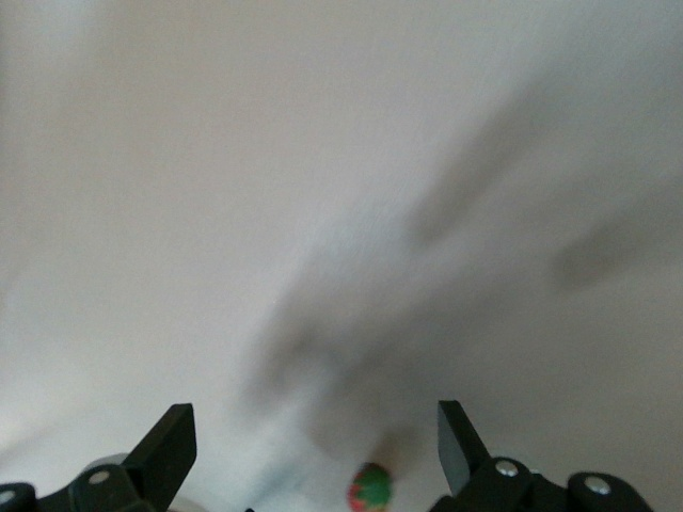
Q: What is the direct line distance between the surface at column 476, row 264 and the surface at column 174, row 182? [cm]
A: 21.2 centimeters
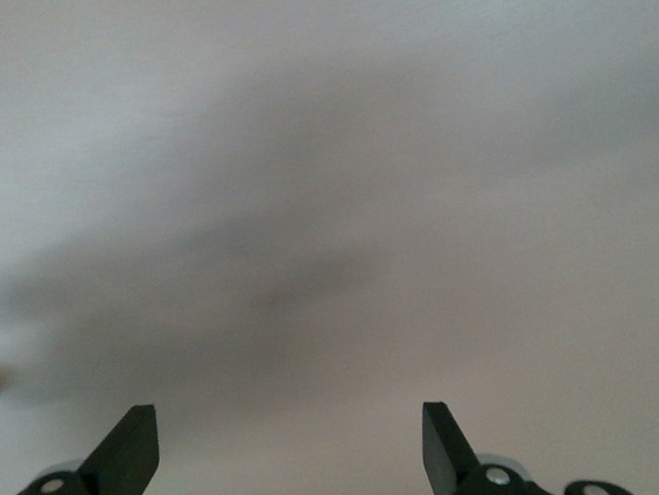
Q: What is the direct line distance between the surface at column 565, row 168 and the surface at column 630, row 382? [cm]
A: 19.1 centimeters
